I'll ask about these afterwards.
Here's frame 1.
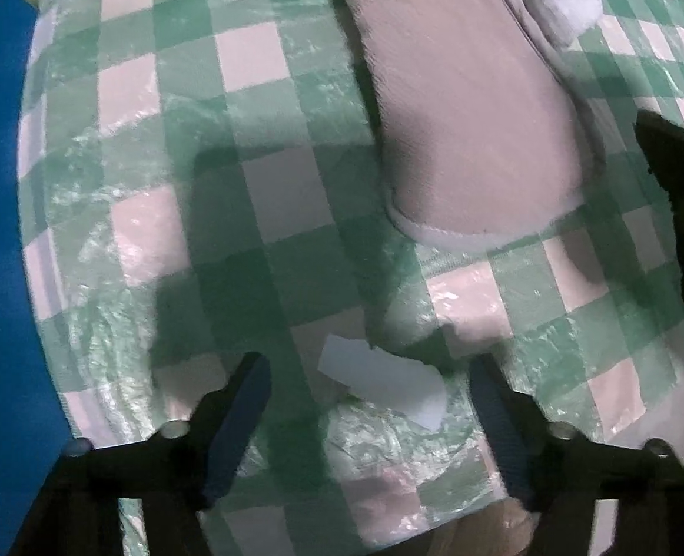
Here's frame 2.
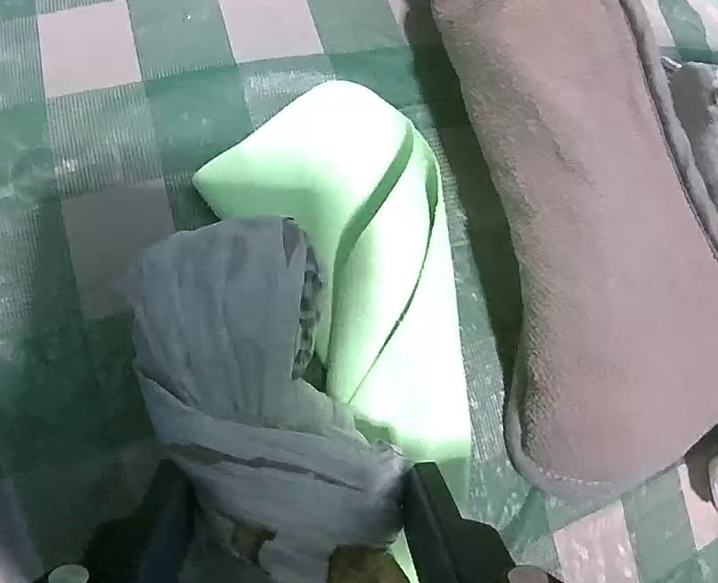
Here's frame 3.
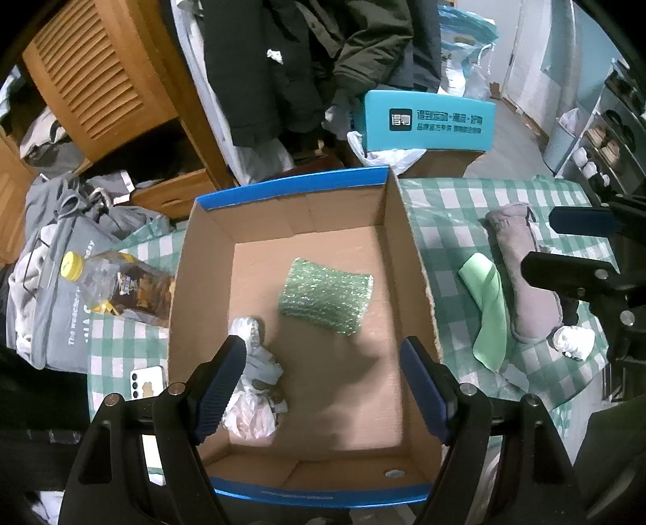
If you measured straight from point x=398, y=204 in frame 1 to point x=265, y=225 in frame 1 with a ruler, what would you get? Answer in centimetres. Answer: 5.2 centimeters.
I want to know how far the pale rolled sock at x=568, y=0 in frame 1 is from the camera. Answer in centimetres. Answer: 10.4 centimeters.
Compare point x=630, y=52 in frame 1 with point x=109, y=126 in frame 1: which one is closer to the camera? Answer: Point x=109, y=126 in frame 1.
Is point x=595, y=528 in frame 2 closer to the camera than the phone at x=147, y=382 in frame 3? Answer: Yes.
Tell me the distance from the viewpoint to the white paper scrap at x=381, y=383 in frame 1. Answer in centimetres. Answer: 13.6 centimeters.
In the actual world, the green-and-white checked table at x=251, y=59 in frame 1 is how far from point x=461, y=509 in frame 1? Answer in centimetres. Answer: 21.4 centimeters.
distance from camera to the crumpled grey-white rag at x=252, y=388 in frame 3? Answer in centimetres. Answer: 23.4 centimeters.
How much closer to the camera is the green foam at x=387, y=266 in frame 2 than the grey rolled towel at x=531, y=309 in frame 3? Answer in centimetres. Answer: 9.5 centimeters.
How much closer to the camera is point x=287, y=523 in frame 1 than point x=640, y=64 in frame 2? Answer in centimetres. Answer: 2.6 centimeters.
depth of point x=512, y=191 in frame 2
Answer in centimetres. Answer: 14.1 centimeters.
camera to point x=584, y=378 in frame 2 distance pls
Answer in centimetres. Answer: 14.1 centimeters.
